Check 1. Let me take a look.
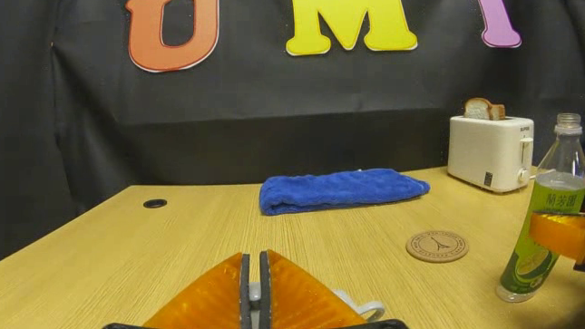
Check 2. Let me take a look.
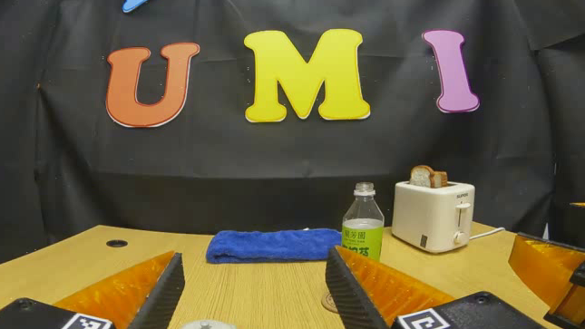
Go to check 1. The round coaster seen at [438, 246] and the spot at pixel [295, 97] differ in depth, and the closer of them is the round coaster seen at [438, 246].
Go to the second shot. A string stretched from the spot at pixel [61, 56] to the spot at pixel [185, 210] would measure 70.8 cm.
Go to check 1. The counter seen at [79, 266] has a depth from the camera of 29.0 cm.
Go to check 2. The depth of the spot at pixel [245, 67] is 73.8 cm.
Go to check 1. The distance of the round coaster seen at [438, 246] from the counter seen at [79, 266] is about 47.5 cm.
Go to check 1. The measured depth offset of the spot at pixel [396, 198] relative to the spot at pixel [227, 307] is 42.4 cm.
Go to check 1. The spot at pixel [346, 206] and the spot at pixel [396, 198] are 9.7 cm apart.
